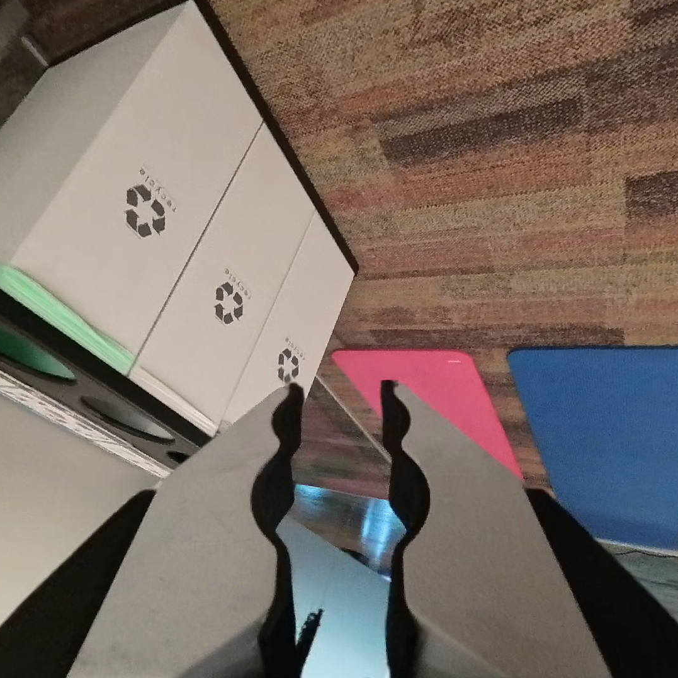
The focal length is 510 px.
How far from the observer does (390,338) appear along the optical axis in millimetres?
1929

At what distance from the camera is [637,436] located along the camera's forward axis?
1.881 metres

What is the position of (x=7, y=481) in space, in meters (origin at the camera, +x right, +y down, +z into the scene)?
(-0.833, 0.369, 1.236)

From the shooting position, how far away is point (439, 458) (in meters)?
0.099

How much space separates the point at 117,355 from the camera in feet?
3.065

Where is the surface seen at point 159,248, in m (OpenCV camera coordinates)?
(-0.343, -0.156, 1.031)

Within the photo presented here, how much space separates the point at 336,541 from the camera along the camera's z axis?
4198 mm

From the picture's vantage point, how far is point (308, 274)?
1.434 meters

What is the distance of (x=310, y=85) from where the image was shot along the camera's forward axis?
1.234 metres

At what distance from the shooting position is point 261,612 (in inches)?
2.55

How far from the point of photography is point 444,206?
1.363m

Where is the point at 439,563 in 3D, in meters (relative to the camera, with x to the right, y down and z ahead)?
(0.016, 0.035, 0.073)
